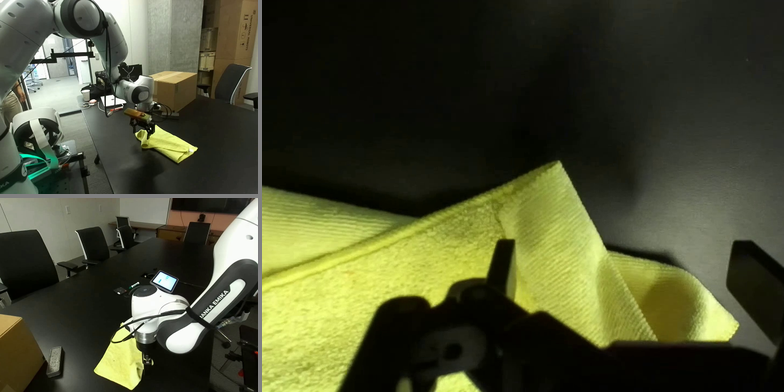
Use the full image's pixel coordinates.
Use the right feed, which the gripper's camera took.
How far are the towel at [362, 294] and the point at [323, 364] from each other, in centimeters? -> 4.0cm
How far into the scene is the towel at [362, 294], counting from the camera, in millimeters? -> 197mm
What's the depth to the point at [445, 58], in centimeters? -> 18.4cm
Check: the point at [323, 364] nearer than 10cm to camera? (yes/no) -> No
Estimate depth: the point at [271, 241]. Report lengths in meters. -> 0.188m
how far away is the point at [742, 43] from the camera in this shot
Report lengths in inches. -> 7.2in
